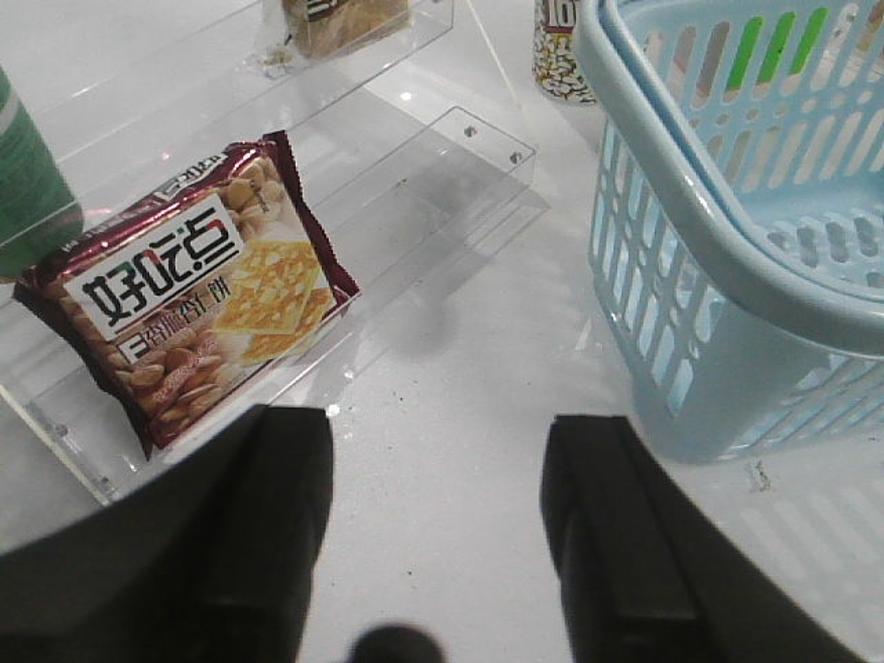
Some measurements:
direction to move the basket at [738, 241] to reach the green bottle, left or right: left
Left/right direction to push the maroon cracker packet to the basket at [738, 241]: right.
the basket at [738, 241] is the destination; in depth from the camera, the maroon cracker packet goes closer
